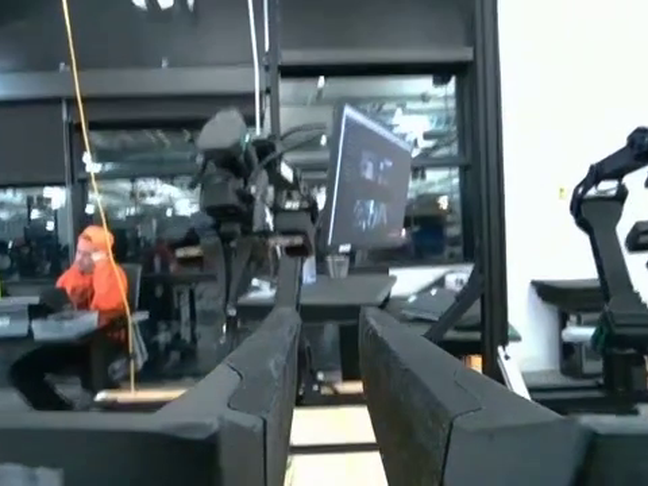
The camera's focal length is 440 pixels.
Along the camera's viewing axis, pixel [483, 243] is 0.8 metres out.
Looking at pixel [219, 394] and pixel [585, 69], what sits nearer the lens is pixel [219, 394].
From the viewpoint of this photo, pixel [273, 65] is 3.1 metres away.
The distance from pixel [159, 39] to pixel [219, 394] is 3.4 metres.
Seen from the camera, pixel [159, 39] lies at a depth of 2.9 metres.
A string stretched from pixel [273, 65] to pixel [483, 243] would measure 2.7 metres.
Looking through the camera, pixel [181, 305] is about 3.3 metres away.
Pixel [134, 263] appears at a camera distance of 3.0 metres.
